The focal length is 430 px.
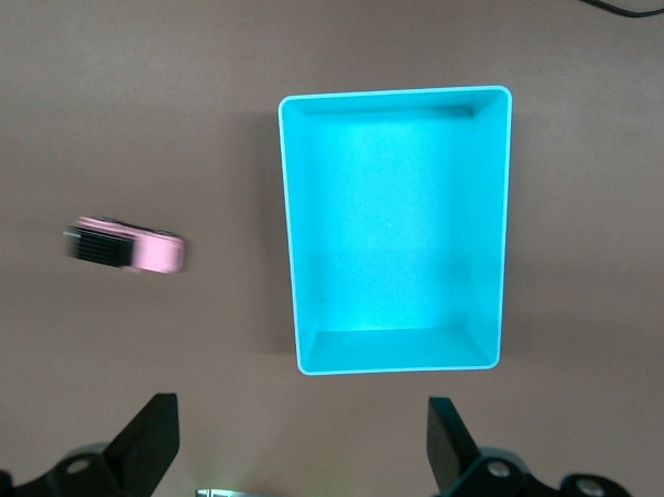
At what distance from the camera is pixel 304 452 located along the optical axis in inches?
25.89

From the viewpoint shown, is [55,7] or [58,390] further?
[58,390]

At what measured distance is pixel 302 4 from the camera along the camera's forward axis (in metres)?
0.512

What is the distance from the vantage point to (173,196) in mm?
571

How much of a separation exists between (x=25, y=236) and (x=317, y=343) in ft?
1.413

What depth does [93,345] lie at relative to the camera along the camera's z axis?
624 millimetres

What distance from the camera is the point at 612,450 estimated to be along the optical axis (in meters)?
0.644

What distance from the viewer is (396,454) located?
654mm

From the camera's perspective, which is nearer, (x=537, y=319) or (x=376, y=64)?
(x=376, y=64)

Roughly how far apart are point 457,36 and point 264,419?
1.945ft

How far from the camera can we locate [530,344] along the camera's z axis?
607 mm

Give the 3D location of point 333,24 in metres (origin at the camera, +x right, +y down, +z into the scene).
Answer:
(0.001, -0.273, 0.517)

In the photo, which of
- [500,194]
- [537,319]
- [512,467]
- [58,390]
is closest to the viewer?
[512,467]

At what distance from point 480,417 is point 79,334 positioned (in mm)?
606

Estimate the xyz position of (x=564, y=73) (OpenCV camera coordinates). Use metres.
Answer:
(0.289, -0.218, 0.523)

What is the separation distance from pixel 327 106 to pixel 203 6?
0.665 ft

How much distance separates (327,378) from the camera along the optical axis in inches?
24.71

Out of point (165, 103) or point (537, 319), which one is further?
point (537, 319)

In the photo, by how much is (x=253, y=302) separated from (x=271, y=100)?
0.899 feet

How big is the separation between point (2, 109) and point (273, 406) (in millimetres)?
545

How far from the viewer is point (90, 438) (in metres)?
0.660

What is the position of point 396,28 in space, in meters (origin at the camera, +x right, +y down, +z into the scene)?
(0.079, -0.269, 0.516)

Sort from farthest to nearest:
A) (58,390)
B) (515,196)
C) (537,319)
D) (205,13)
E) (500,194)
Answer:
(58,390)
(537,319)
(515,196)
(205,13)
(500,194)
